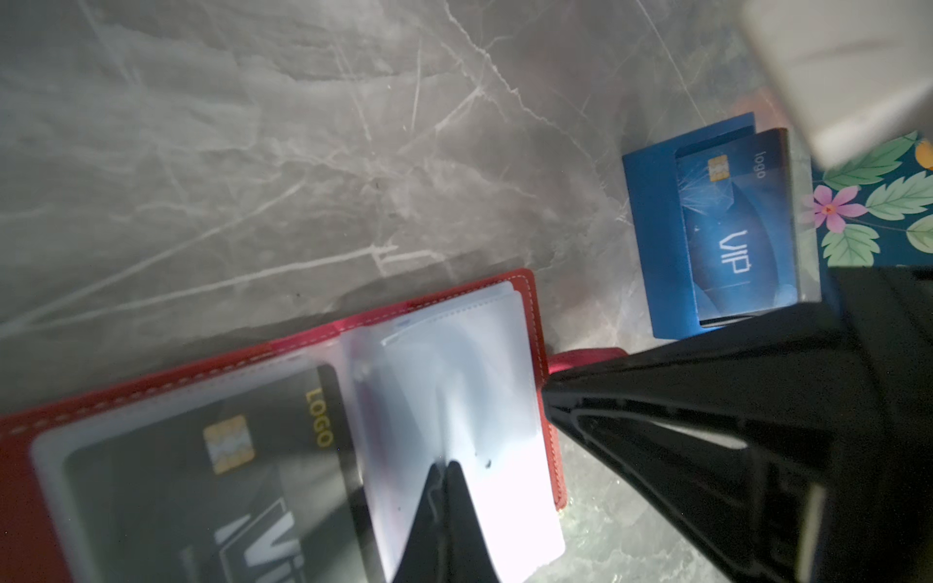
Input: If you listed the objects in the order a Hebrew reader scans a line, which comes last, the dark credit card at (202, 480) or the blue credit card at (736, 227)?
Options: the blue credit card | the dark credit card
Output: the dark credit card
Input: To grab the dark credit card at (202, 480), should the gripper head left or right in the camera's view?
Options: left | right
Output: left
